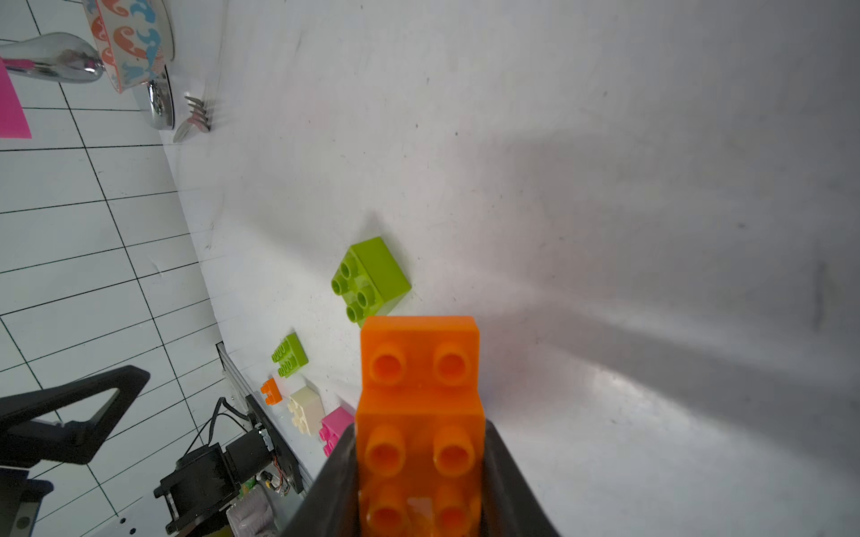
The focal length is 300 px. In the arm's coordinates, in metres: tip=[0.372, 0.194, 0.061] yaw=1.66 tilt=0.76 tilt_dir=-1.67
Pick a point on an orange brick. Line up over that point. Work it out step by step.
Orange brick: pixel (421, 372)
Spot straight below the gripper: (497, 369)
Error right in the picture ≈ 0.001 m
Error up in the picture ≈ 0.026 m
Picture right, in the arm's axes = (cos(yaw), sin(yaw)) = (cos(1.66), sin(1.66)) = (-0.089, 0.996)
Picture up, in the arm's axes = (-sin(yaw), cos(yaw)) = (-0.996, -0.089)
Move = error right × picture right + error up × picture up = 0.001 × (-0.089, 0.996) + 0.026 × (-0.996, -0.089) = (-0.026, -0.001) m
New position = tip + move = (0.372, 0.194) + (-0.026, -0.001) = (0.346, 0.193) m
Length of the move = √((-0.026)² + (-0.001)²) = 0.026 m
Lined up to begin with (within 0.02 m)? 0.026 ≥ 0.02, so no
